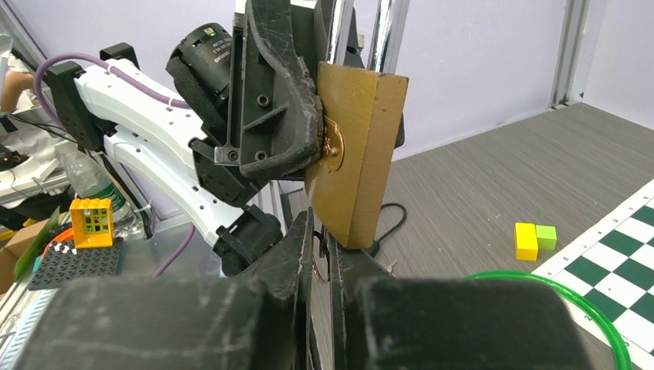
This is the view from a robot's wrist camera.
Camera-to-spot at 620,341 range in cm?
Approximately 35.3 cm.
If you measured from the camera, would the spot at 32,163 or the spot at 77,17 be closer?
The spot at 77,17.
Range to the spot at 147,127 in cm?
Approximately 34.6 cm.
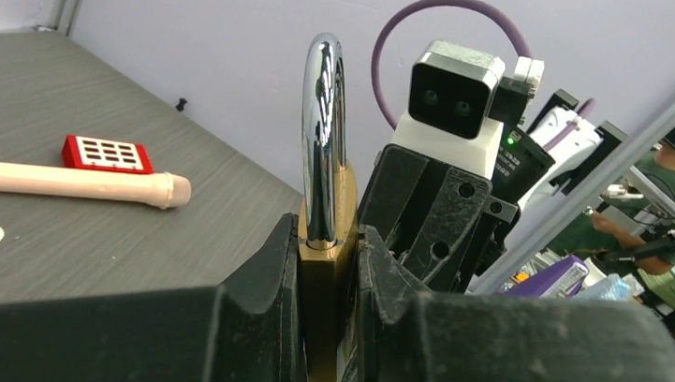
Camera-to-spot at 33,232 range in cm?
Approximately 43.0 cm.
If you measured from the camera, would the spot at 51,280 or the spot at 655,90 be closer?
The spot at 51,280.
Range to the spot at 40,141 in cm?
Approximately 52.9 cm.
